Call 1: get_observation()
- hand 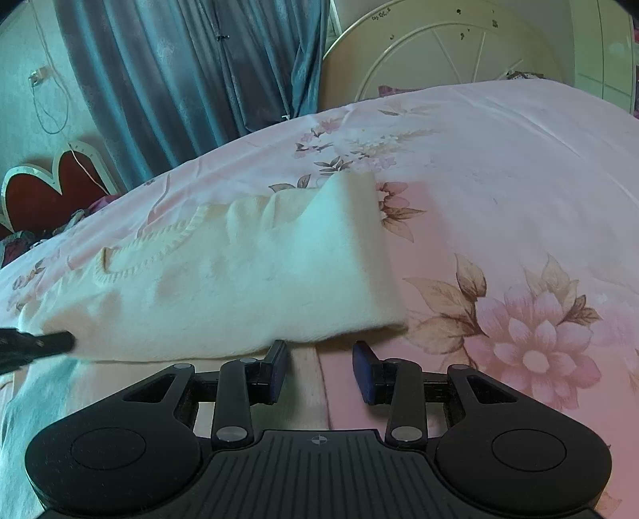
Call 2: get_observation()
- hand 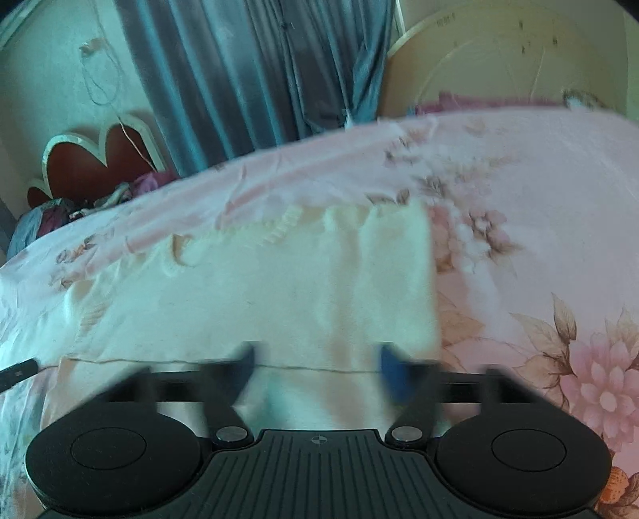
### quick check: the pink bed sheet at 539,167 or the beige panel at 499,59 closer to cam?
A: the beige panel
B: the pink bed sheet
B: the pink bed sheet

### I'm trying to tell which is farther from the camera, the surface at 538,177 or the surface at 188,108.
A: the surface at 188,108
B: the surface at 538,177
A: the surface at 188,108

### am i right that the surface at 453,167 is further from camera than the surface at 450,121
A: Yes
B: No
B: No

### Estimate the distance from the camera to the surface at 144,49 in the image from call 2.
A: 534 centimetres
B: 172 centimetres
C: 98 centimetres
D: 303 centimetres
C: 98 centimetres

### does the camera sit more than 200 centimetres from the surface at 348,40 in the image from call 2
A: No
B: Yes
A: No

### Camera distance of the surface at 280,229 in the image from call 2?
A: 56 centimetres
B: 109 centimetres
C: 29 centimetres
C: 29 centimetres

